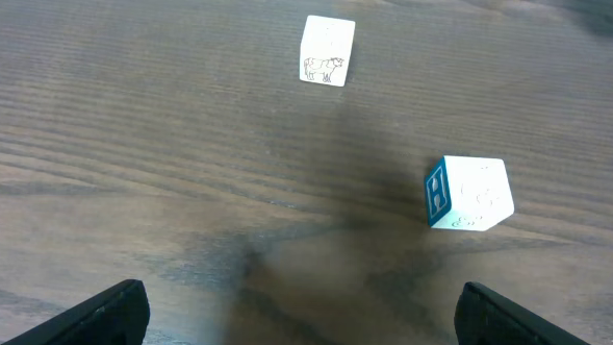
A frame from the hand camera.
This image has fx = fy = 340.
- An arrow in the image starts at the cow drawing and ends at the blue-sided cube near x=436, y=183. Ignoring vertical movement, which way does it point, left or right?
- Right
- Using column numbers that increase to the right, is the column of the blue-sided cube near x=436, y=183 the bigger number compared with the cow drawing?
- Yes
